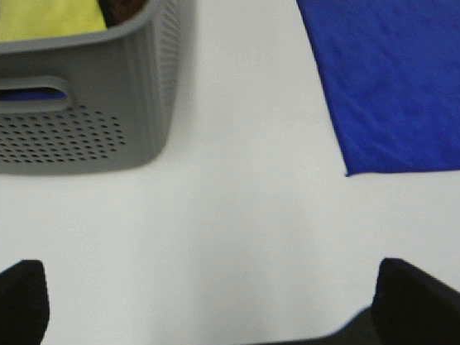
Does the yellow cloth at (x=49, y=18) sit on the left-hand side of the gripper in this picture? yes
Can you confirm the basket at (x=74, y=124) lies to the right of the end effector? no
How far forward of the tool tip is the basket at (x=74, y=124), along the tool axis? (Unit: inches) I'd say 9.4 in.
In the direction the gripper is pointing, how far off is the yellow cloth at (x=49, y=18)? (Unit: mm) 337 mm more.
